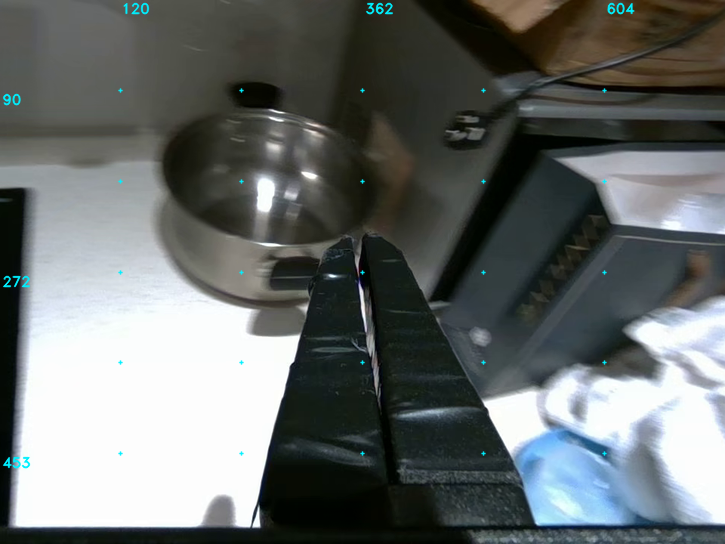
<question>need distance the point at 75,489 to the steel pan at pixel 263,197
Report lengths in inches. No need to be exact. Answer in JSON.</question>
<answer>{"result_in": 14}</answer>
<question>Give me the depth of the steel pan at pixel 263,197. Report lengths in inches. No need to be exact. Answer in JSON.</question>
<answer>{"result_in": 22}</answer>
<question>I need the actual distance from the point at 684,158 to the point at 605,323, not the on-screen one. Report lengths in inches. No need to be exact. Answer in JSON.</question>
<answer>{"result_in": 6}</answer>
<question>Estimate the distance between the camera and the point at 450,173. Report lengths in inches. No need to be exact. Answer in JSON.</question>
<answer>{"result_in": 18}</answer>
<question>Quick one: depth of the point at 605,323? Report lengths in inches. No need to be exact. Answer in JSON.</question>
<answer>{"result_in": 19}</answer>
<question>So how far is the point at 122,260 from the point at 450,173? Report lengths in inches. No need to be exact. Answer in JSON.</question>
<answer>{"result_in": 14}</answer>
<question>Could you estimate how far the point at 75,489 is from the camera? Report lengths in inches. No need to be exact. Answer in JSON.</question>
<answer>{"result_in": 14}</answer>
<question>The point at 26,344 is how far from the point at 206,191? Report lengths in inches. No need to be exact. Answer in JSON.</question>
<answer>{"result_in": 9}</answer>
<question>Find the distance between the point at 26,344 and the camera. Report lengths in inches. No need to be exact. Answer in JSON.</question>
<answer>{"result_in": 16}</answer>
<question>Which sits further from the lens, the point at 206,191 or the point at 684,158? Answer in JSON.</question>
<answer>{"result": "point at 206,191"}</answer>
